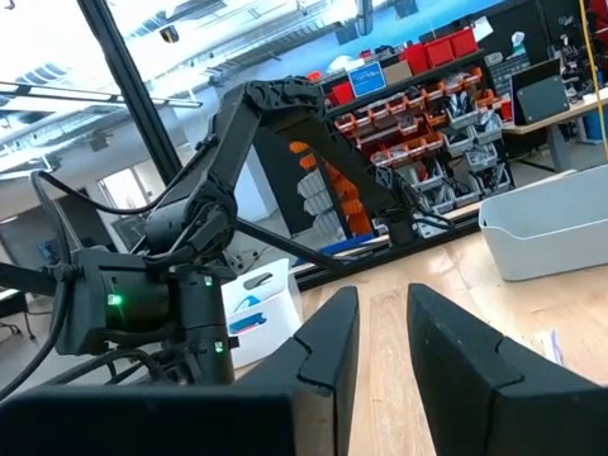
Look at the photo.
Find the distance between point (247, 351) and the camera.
23.0 in or so.
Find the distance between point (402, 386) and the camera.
15.8 in or so.
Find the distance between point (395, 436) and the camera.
13.5 in or so.
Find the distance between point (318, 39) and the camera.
176.7 in or so.
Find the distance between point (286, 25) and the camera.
177.9 in or so.
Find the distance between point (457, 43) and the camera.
82.1 in or so.
